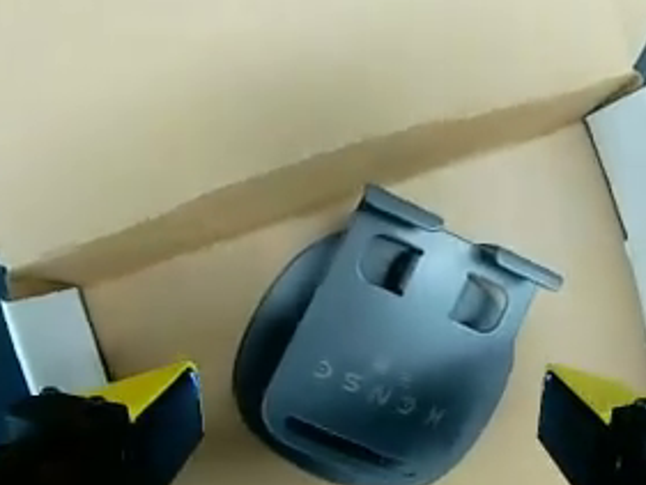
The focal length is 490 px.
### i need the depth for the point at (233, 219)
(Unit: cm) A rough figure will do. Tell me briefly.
13 cm from the camera.

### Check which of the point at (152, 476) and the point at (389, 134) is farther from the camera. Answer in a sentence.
The point at (389, 134) sits farther back.

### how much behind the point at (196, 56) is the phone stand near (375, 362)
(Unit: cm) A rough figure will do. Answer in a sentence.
The gap is 3 cm.

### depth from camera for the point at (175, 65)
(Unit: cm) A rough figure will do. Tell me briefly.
Depth: 10 cm.

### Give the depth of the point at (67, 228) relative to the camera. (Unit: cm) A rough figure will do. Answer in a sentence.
The camera is 11 cm from the point at (67, 228).

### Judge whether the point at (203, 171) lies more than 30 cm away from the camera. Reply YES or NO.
NO

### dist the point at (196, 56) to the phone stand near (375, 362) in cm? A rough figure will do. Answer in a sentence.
It's about 9 cm.

